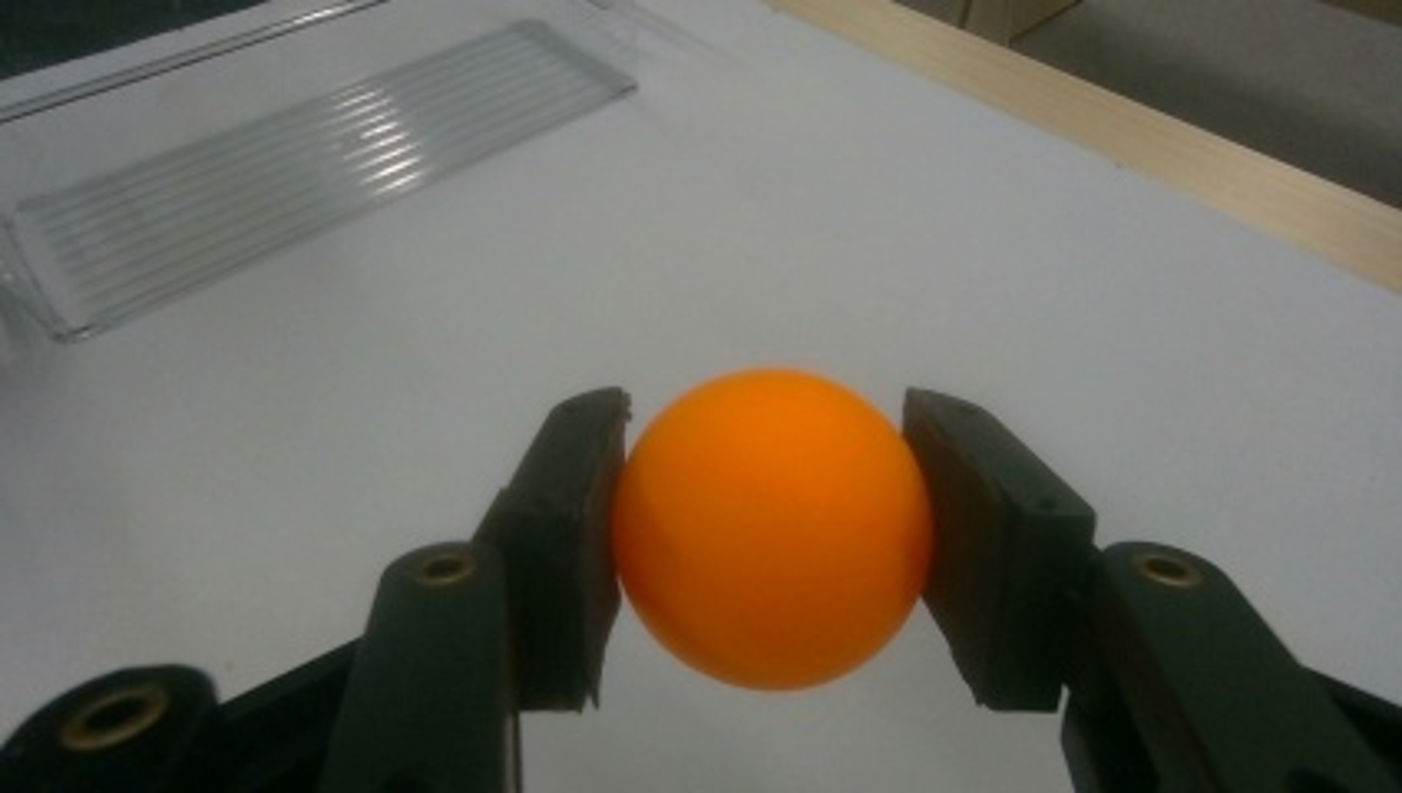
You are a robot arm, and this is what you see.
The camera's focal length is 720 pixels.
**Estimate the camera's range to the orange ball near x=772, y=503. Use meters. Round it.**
0.08 m

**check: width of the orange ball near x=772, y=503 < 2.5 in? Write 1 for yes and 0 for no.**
1

